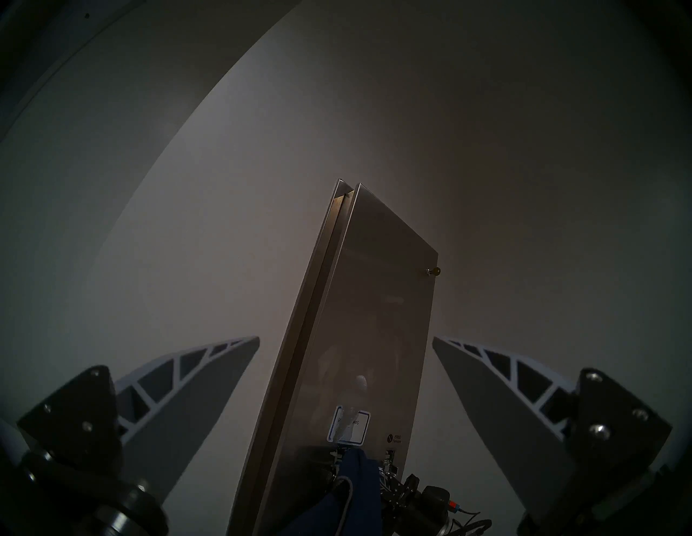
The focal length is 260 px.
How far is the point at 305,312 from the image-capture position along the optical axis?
1.458 feet

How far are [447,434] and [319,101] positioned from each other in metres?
0.94

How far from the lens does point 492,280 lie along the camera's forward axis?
74.4 cm

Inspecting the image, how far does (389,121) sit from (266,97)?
381mm

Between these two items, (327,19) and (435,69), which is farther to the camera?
(435,69)

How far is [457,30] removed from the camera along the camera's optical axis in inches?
37.58

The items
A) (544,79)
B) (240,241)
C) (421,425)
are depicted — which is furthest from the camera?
(544,79)

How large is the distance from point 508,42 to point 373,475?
1648 millimetres

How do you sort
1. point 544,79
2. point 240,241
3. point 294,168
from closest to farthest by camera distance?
point 240,241 → point 294,168 → point 544,79

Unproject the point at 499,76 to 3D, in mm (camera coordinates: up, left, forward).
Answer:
(855, -683, 992)

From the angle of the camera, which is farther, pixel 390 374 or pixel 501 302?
pixel 501 302

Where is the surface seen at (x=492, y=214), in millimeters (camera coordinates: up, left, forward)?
(181, -481, 820)

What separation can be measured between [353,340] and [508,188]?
0.74 metres

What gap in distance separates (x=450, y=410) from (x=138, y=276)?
83.1 centimetres

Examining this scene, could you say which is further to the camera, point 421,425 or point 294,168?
point 421,425

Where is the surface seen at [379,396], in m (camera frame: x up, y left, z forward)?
(-0.233, -0.064, 0.471)

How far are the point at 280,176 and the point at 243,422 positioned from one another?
40.4 centimetres

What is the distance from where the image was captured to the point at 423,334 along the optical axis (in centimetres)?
58.7

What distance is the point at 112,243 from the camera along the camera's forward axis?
28.4 centimetres

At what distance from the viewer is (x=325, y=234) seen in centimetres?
49.7

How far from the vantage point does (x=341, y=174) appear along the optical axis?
0.56 meters

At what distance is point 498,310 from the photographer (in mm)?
698

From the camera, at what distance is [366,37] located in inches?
27.78
